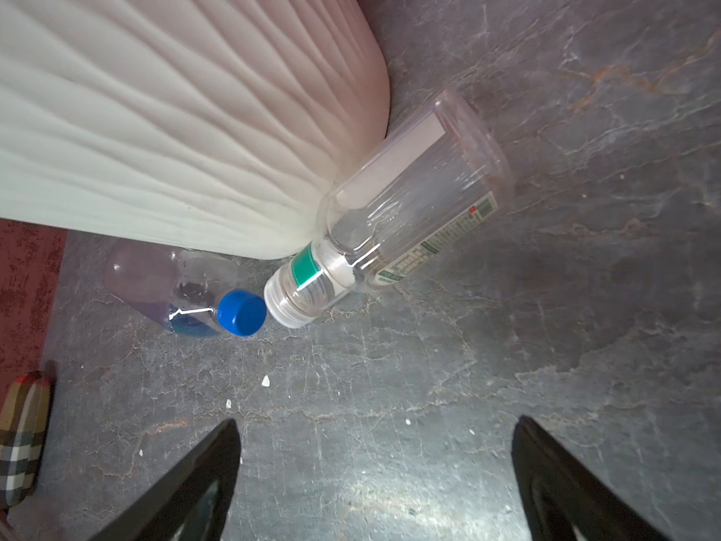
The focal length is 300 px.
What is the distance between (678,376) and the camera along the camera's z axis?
130 mm

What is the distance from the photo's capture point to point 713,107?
13.5 centimetres

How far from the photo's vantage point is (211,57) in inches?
4.58

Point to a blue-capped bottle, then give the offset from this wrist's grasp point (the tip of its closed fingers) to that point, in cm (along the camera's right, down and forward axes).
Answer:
[188, 300], offset (-12.9, -2.8, 13.5)

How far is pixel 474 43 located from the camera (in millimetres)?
203

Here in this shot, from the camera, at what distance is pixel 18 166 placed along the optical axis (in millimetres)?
110

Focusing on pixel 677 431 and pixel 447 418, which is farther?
pixel 447 418

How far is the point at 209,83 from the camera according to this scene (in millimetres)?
121

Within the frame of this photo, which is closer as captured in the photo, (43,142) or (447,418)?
(43,142)

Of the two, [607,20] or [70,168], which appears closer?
[70,168]

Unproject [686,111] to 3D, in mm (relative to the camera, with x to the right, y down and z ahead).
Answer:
(160, -73, 140)

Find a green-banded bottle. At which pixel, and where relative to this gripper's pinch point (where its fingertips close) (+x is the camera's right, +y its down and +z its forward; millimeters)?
(394, 215), offset (15, -74, 58)

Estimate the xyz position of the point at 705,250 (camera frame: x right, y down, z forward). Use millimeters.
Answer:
(156, -8, 131)

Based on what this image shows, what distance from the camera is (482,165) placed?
136 millimetres

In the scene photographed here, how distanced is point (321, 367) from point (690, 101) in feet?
0.83

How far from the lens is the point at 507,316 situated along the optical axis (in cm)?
16.9

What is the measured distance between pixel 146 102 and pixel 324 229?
0.10 metres

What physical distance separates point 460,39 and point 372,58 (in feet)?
0.21

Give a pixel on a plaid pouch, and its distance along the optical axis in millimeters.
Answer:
(19, 450), 427 millimeters

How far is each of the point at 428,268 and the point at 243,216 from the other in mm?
118
